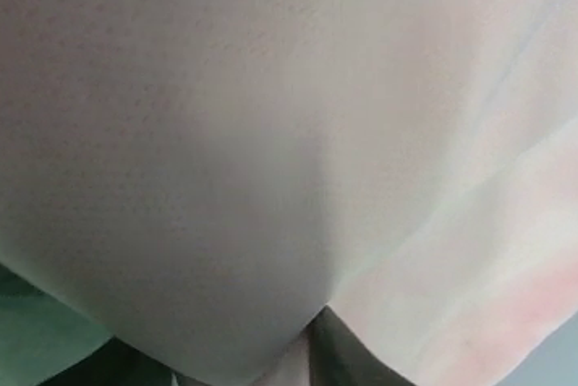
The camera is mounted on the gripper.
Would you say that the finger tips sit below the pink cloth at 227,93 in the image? Yes.
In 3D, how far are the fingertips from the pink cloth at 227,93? Distance is 81 mm.
